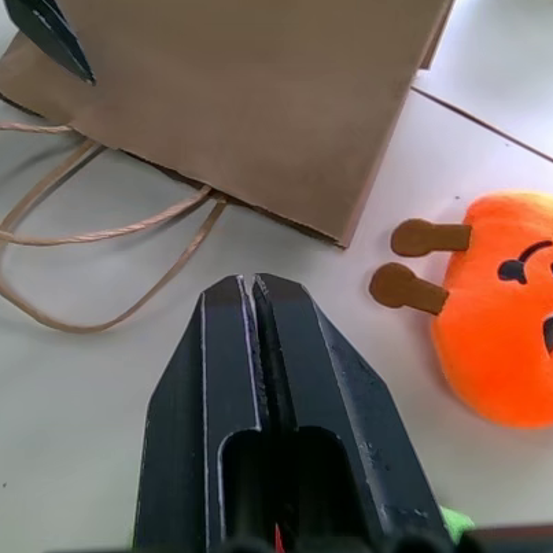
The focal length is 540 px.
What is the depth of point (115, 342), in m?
0.22
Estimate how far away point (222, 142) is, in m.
0.25
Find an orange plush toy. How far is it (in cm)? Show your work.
Position in the image: (523, 305)
Endpoints: (472, 203), (541, 426)
Size in pixels = √((541 - 472)² + (426 - 203)²) = 233 px
True size ≈ 8.8 cm
Depth = focal length · true size / size in pixels = 540 · 8.8 / 233 = 20.4 cm
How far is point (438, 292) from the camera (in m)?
0.20
